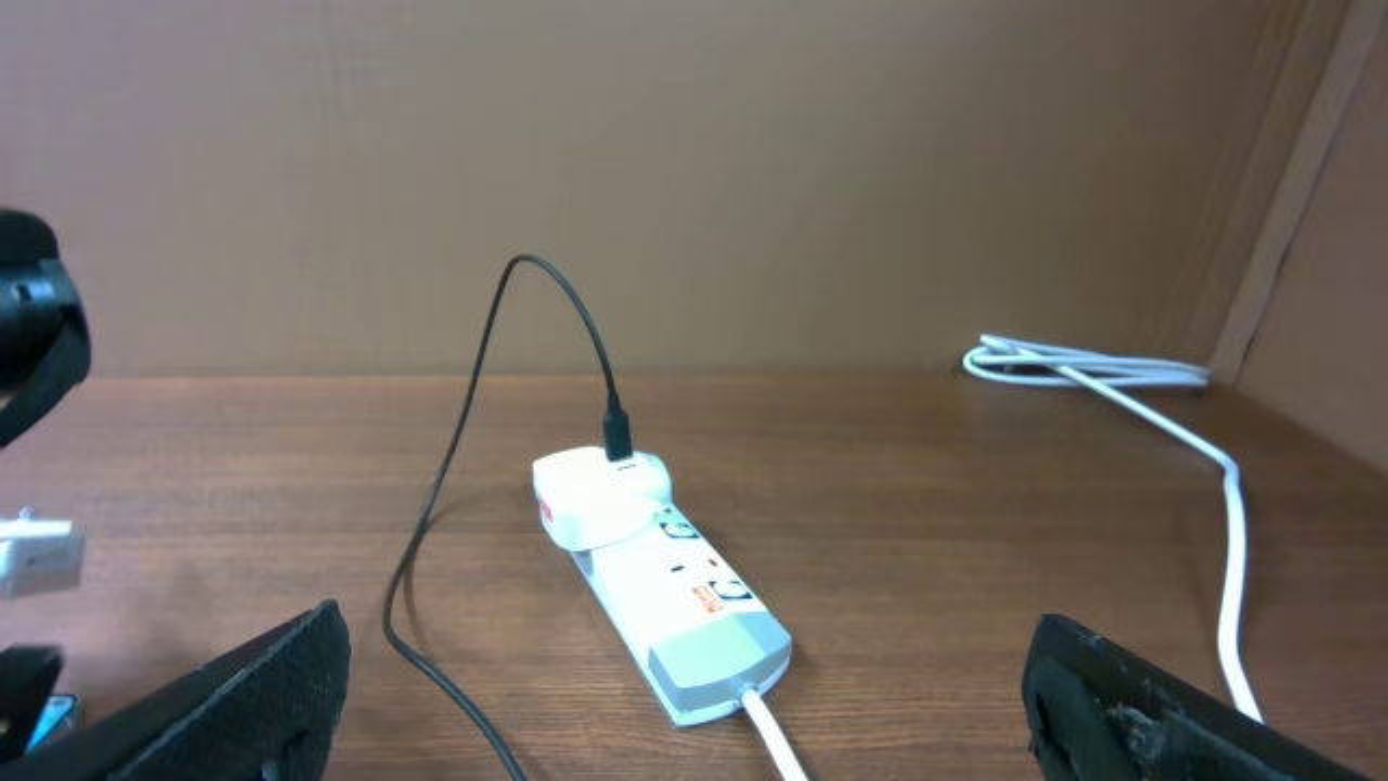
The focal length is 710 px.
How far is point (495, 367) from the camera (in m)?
0.649
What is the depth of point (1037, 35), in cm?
55.6
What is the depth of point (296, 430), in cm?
53.9
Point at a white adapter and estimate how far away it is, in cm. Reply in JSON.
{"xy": [705, 638], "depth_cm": 31.8}
